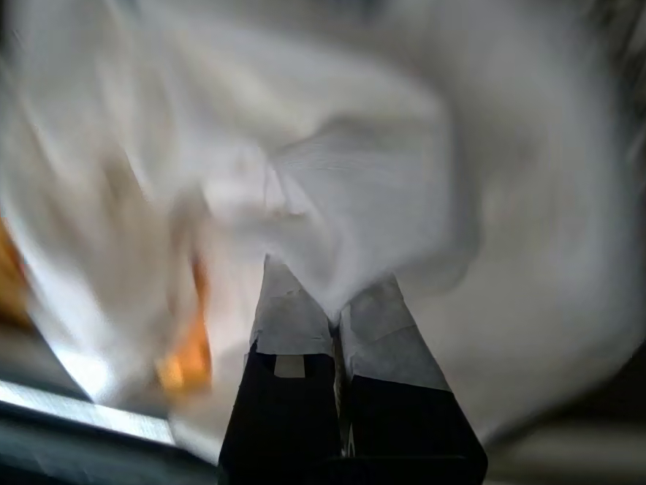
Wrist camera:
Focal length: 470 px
the spot at (x=35, y=460) range from camera ... 17.5 centimetres
distance from camera to the spot at (x=58, y=481) ... 17.6 centimetres
real distance the spot at (x=58, y=481) to the spot at (x=134, y=464) ... 3.1 centimetres
